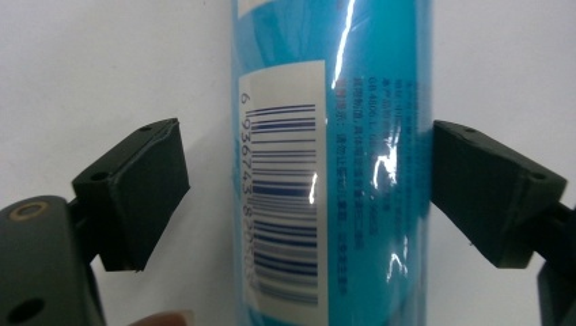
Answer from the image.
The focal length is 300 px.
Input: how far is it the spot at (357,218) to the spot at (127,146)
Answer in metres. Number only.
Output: 0.06
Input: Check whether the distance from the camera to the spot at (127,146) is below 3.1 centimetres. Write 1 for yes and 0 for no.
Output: 0
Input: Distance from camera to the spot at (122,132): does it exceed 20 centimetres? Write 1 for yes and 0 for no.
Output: 0
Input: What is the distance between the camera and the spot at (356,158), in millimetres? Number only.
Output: 67
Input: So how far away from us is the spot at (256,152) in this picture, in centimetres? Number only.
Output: 7
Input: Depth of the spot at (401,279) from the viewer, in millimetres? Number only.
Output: 73
